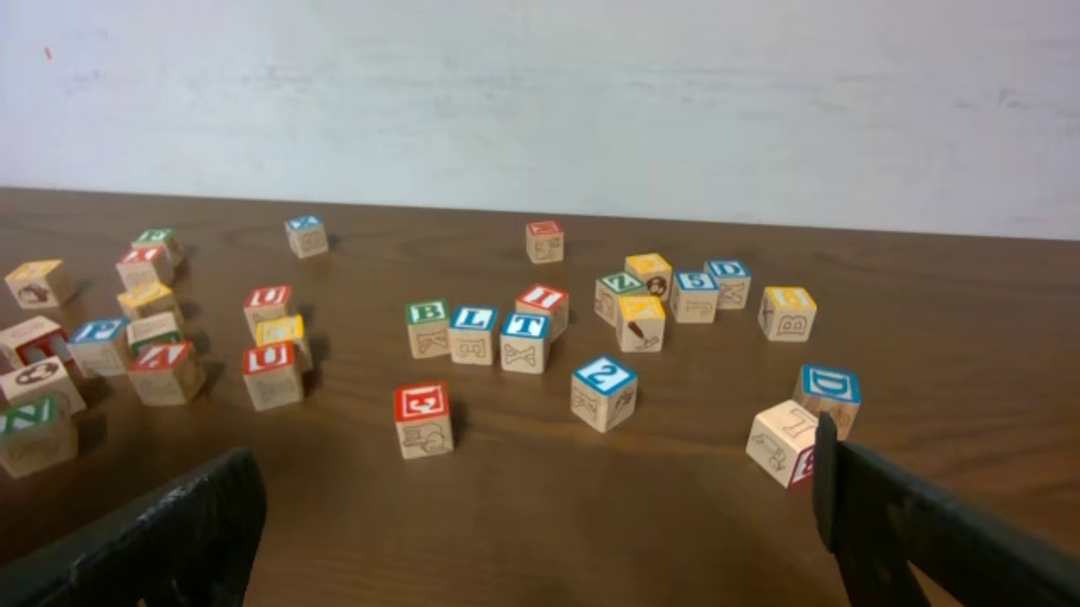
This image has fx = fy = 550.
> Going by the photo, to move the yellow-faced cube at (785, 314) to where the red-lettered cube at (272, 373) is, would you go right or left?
left
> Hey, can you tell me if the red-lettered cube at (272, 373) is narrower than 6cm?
Yes.
